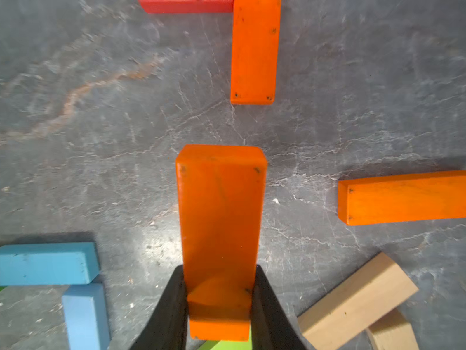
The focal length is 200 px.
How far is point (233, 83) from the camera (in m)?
0.130
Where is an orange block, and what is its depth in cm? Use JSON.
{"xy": [219, 209], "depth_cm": 6.9}
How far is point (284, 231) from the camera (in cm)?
16.1
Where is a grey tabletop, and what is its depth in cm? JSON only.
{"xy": [65, 182], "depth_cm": 16.4}
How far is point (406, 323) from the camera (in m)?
0.155
